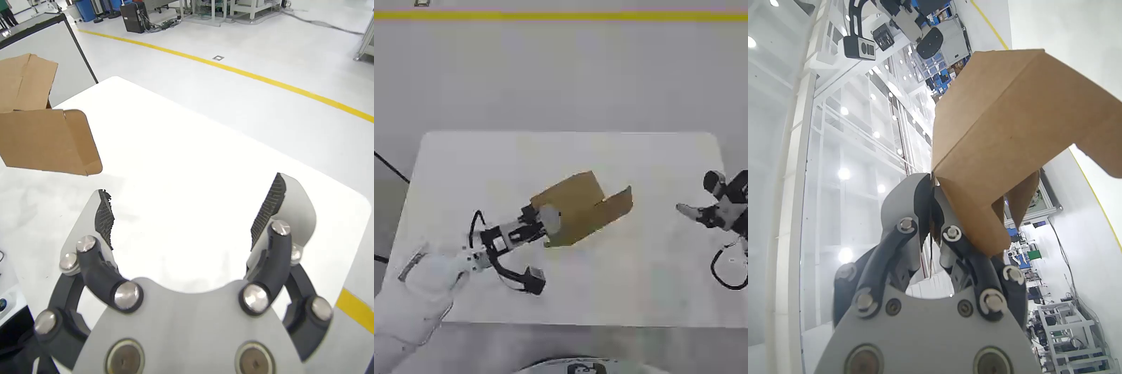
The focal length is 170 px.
Which object, pixel [170, 45] or the carton seen at [32, 120], has more distance to the camera? pixel [170, 45]
Where along the depth axis is pixel [143, 268], counting from the camera? No need to be exact. approximately 311 millimeters
Does pixel [69, 64] or pixel [220, 181] sit farther from the camera? pixel [69, 64]
